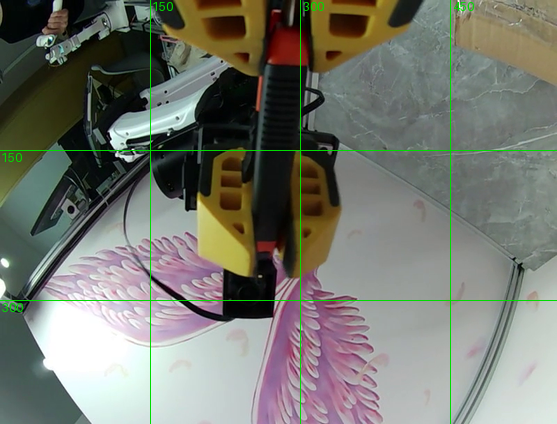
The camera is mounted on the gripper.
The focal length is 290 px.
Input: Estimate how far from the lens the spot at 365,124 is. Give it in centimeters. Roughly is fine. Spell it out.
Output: sixty-one centimetres
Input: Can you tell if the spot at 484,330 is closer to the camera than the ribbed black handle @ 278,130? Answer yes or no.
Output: no
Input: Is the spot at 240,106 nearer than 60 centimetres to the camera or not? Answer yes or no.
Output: yes
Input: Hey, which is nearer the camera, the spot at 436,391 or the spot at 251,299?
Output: the spot at 251,299
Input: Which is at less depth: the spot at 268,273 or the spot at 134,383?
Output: the spot at 268,273
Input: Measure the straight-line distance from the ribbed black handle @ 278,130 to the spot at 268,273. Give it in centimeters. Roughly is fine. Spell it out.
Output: fourteen centimetres
